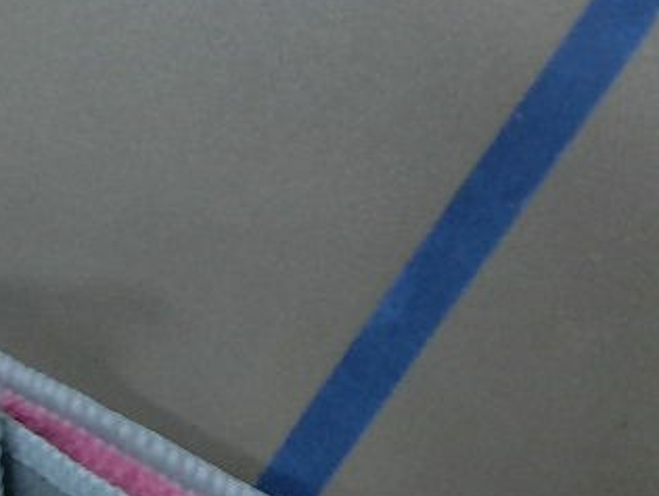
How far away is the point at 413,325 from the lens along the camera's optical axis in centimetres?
16.3

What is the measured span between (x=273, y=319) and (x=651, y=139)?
2.64 inches

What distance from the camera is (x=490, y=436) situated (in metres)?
0.160

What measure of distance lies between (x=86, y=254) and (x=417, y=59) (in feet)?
0.222

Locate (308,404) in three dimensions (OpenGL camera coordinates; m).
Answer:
(-0.004, -0.027, -0.165)

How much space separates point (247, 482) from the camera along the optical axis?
0.167 m

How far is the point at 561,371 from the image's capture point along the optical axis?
0.159 meters

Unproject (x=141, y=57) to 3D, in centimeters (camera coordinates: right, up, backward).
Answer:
(-3.4, 3.4, -17.2)

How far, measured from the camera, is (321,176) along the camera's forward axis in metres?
0.166

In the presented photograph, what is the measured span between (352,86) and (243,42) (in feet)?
0.068

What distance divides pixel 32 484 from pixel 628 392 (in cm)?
10.0

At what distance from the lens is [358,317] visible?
0.538 ft

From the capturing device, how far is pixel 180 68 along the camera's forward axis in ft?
0.559

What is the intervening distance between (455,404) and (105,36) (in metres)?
0.089

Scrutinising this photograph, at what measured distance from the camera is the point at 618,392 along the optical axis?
15.7 centimetres

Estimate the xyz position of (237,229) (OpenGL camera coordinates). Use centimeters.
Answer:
(-1.6, 0.3, -16.8)

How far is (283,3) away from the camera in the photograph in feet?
0.550
